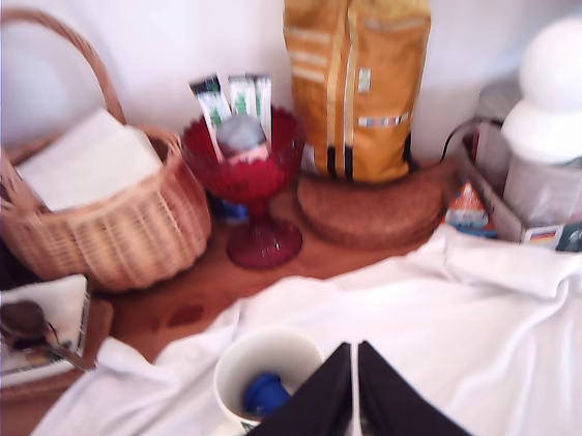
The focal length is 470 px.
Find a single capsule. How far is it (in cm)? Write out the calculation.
Location: (266, 394)
Edge pixels: (245, 408), (281, 383)
Apparent size = √((281 − 245)² + (408 − 383)²) = 44 px
True size ≈ 3.3 cm
Distance = focal length × true size / apparent size = 470 × 3.3 / 44 = 35.2 cm
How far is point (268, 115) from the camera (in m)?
0.528
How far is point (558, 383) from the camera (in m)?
0.415
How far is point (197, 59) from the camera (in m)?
0.562
